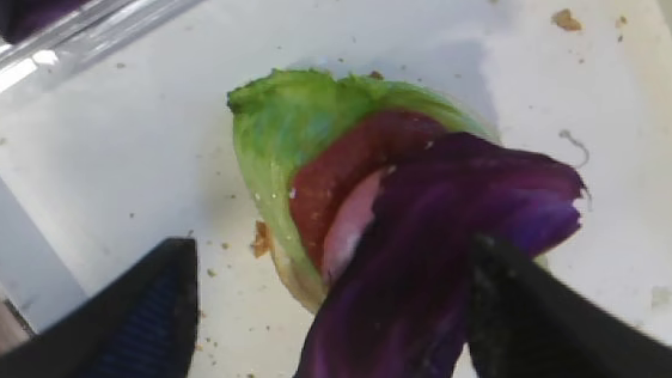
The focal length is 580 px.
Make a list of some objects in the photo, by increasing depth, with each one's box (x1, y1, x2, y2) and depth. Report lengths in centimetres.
1. pink ham slice: [289, 110, 447, 282]; 18.1 cm
2. green lettuce leaf: [227, 69, 494, 311]; 18.9 cm
3. brown crumb: [551, 8, 582, 31]; 20.7 cm
4. brown crumb: [251, 220, 271, 258]; 21.8 cm

